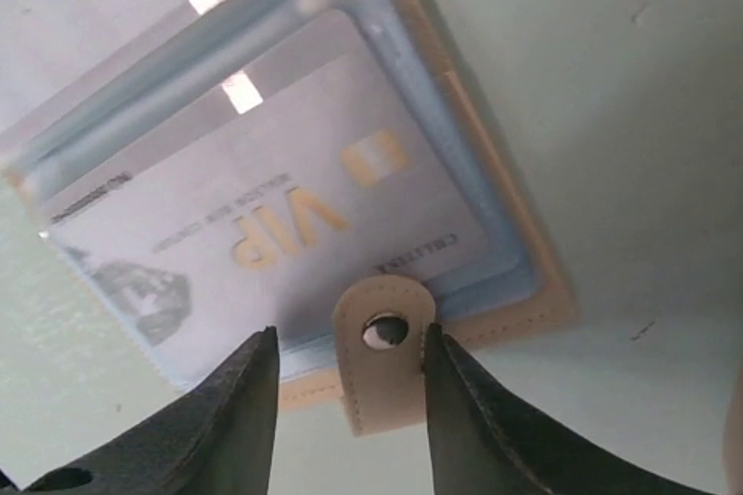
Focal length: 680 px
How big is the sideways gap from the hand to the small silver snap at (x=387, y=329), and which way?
0.8 cm right.
